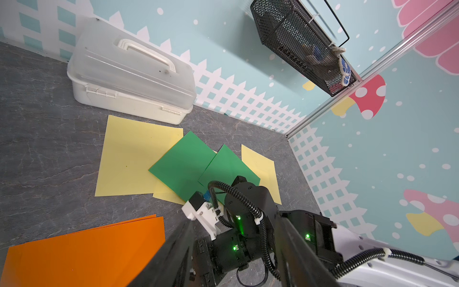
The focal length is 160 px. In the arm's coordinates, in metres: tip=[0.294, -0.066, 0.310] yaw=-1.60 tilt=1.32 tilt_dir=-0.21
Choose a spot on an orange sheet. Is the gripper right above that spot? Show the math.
Orange sheet: pixel (101, 256)
Where the gripper would land: (132, 283)
Error right in the picture: about -0.061 m
Error up in the picture: about 0.028 m
Picture right, in the arm's axes = (cos(yaw), sin(yaw)) = (cos(-1.60), sin(-1.60)) = (-0.029, -1.000)
Picture up, in the arm's axes = (-sin(yaw), cos(yaw)) = (1.000, -0.029)
Move = error right * picture right + error up * picture up = -0.061 * (-0.029, -1.000) + 0.028 * (1.000, -0.029) = (0.030, 0.060) m
Target = tip + move = (0.294, -0.066) + (0.030, 0.060) = (0.324, -0.006) m
Distance to move = sqrt(0.030^2 + 0.060^2) = 0.067 m
Lined up (within 0.02 m)? 0.067 >= 0.02, so no
